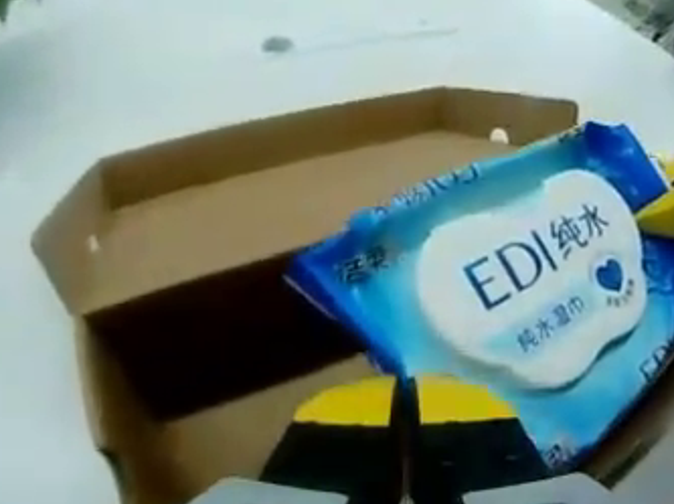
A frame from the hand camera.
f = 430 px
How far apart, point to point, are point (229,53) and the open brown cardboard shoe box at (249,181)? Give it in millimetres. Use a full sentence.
distance from point (229,53) to the open brown cardboard shoe box at (249,181) is roughly 246 mm

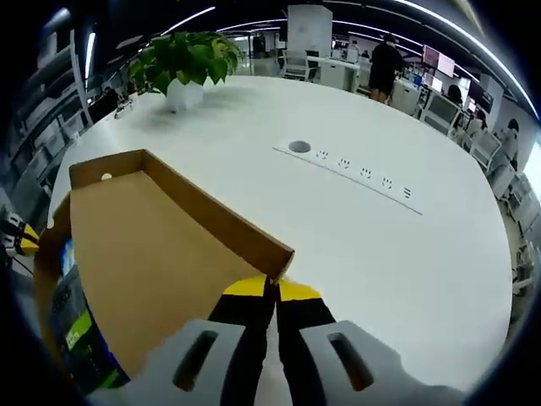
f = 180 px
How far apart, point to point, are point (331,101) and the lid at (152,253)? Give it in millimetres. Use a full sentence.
distance from point (331,101) to the lid at (152,253) is roughly 642 mm

